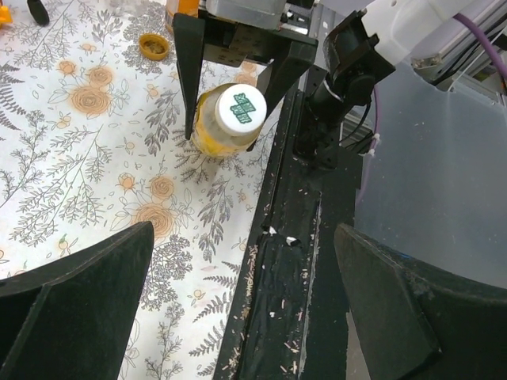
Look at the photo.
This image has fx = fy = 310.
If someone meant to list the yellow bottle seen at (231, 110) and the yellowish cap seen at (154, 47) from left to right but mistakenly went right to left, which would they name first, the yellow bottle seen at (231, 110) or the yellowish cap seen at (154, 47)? the yellow bottle
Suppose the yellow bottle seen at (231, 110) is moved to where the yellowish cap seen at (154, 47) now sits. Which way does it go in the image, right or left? left
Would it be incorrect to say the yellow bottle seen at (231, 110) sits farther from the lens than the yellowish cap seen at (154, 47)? yes
